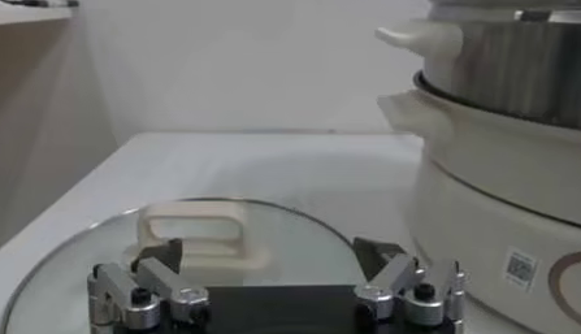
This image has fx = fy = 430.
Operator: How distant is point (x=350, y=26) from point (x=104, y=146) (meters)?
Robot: Somewhere around 0.462 m.
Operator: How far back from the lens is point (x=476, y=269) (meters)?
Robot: The camera is 0.318 m from point (x=476, y=269).
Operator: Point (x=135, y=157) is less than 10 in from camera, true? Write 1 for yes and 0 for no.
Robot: 0
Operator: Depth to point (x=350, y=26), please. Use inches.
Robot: Somewhere near 25.6 in.
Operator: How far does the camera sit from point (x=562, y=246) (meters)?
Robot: It's about 0.269 m away.
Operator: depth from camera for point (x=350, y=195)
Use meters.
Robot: Roughly 0.504 m.
